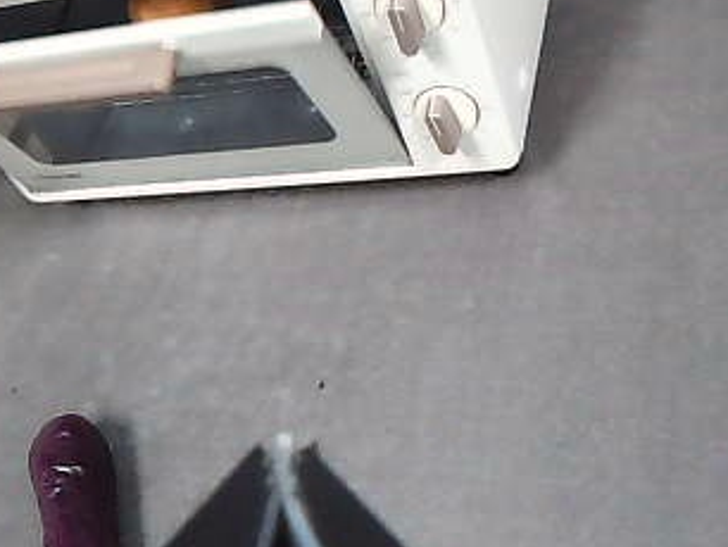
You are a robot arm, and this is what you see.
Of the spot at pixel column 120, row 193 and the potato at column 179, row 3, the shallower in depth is the potato at column 179, row 3.
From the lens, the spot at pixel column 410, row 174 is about 0.656 metres away.
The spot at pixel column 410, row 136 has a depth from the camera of 0.624 metres.
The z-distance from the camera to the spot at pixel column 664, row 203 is 0.620 metres.
